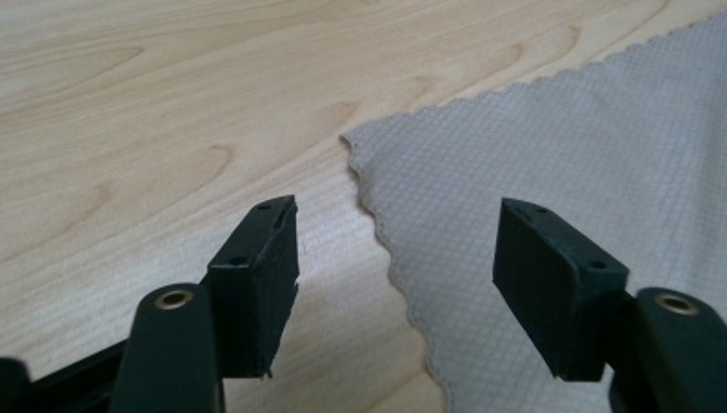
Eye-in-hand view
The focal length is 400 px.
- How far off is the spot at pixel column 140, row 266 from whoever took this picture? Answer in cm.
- 12.1 cm from the camera.
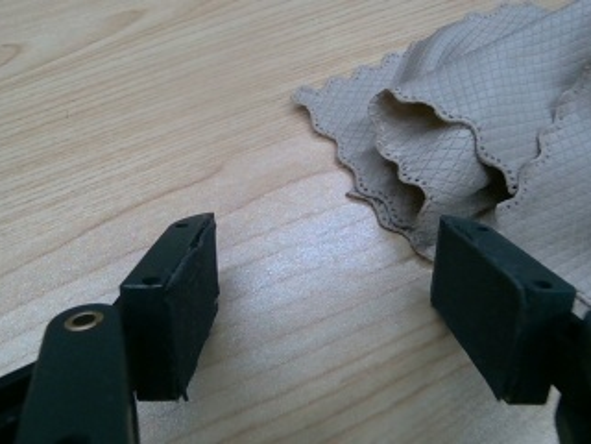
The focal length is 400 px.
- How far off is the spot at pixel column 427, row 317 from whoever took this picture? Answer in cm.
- 10.5 cm from the camera.
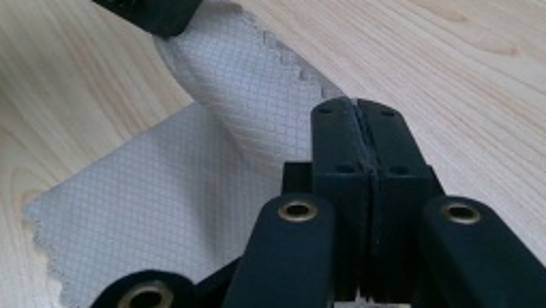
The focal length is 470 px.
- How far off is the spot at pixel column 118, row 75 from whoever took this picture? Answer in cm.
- 24.8 cm from the camera.
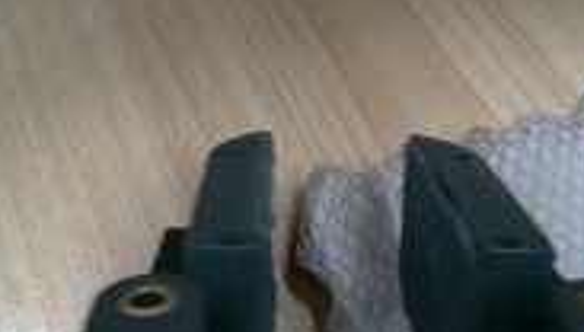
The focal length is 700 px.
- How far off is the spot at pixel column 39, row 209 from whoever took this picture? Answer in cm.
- 11.4 cm from the camera.
